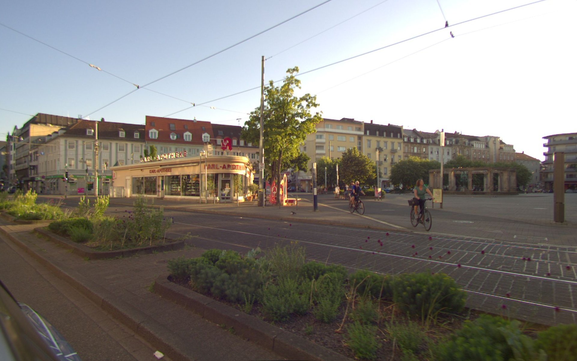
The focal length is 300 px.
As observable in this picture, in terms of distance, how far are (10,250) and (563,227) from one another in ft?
57.4

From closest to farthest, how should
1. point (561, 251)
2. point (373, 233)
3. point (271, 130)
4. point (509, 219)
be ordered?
point (561, 251)
point (373, 233)
point (509, 219)
point (271, 130)

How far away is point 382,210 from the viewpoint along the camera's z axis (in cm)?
2017

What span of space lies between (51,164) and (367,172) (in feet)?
218

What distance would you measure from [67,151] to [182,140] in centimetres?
2221

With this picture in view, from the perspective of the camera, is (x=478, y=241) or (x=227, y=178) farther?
(x=227, y=178)

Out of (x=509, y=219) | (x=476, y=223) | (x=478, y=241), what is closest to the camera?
(x=478, y=241)

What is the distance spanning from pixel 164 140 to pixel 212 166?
46534 millimetres

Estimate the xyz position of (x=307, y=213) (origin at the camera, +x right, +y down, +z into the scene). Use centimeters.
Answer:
(134, 190, 1711)

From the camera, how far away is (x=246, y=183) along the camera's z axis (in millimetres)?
35031

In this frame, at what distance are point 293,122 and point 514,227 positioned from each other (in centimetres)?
1603

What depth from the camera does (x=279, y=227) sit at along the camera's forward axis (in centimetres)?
1113

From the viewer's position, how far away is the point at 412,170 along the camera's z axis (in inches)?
2556

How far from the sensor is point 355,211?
65.1ft

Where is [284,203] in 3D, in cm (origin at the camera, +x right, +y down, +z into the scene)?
(2, 179, 2266)

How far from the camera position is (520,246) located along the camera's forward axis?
7459 millimetres

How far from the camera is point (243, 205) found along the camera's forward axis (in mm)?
23493

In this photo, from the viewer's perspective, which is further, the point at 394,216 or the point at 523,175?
the point at 523,175

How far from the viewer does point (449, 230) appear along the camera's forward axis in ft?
35.3

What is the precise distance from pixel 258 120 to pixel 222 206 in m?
7.01

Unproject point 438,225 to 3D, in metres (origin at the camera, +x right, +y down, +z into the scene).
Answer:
(6.22, 1.78, 12.06)

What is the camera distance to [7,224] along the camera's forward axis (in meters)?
11.3
